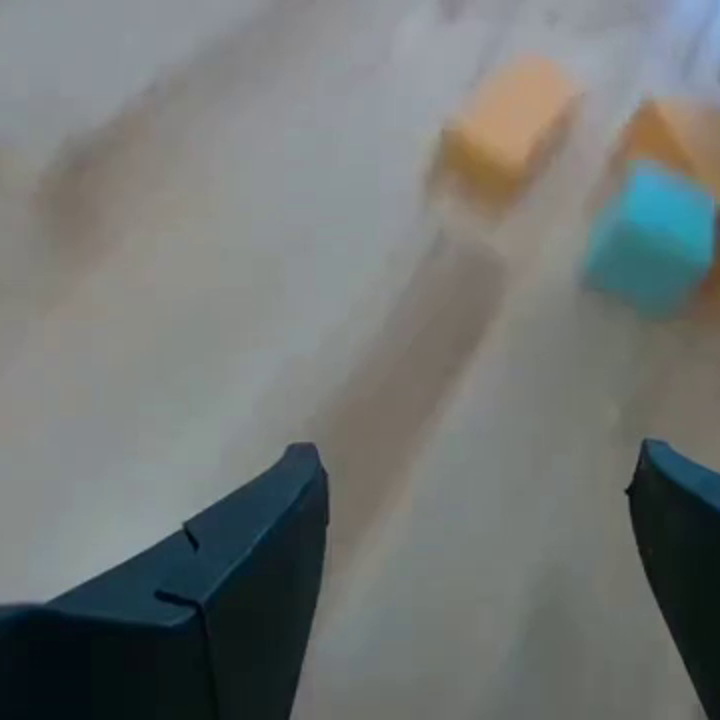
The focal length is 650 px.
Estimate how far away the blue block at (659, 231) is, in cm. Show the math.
True size ≈ 4.1 cm
Edges: (625, 299), (686, 180)
Size in pixels = √((686 - 625)² + (299 - 180)²) = 134 px
Distance = focal length · true size / size in pixels = 650 · 4.1 / 134 = 19.9 cm
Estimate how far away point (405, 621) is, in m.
0.152
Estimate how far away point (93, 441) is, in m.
0.151
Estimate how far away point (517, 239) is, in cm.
21.4
